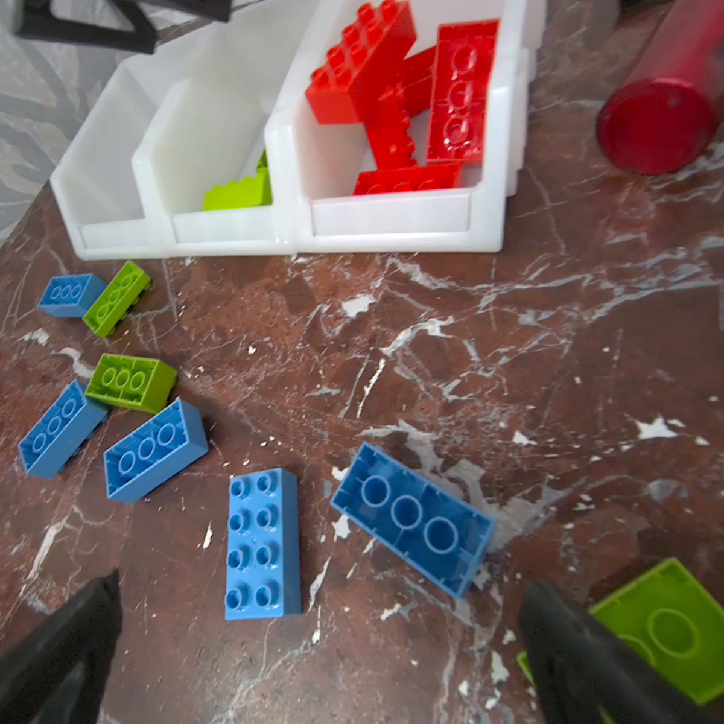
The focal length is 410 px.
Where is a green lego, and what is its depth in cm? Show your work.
Location: (130, 282)
Opposite edges: (92, 330), (140, 268)
Apparent size = sqrt((140 - 92)^2 + (330 - 268)^2) = 78 px
Physical size ≈ 6.6 cm
Distance = focal length * physical size / apparent size = 410 * 6.6 / 78 = 34.7 cm
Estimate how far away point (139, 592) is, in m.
0.242
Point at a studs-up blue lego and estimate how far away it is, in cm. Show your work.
Location: (263, 571)
Opposite edges: (228, 545), (298, 542)
Apparent size = sqrt((298 - 228)^2 + (545 - 542)^2) = 70 px
Physical size ≈ 3.5 cm
Distance = focal length * physical size / apparent size = 410 * 3.5 / 70 = 20.5 cm
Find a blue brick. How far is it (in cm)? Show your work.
Location: (432, 529)
Opposite edges: (393, 551), (435, 485)
Apparent size = sqrt((435 - 393)^2 + (551 - 485)^2) = 78 px
Physical size ≈ 3.2 cm
Distance = focal length * physical size / apparent size = 410 * 3.2 / 78 = 16.8 cm
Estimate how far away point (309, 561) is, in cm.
20.7
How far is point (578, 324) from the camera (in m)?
0.197
